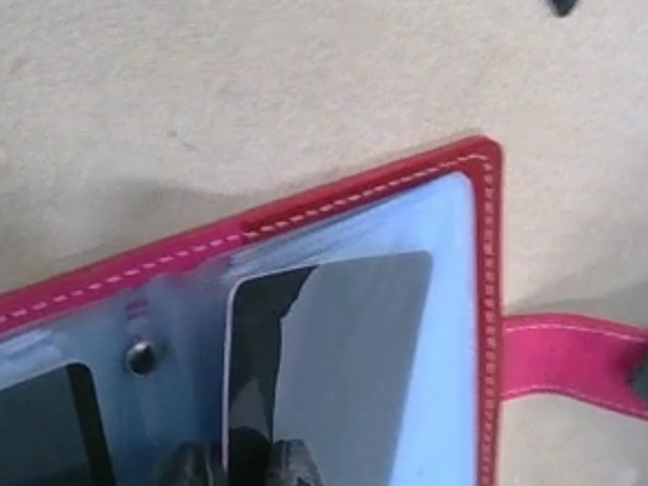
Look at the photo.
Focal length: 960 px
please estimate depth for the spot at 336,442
17 cm
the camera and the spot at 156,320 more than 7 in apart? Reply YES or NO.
NO
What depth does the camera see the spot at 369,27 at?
16 cm
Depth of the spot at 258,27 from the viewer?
15 cm
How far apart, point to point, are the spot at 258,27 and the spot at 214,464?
7 cm
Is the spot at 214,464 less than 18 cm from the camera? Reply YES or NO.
YES
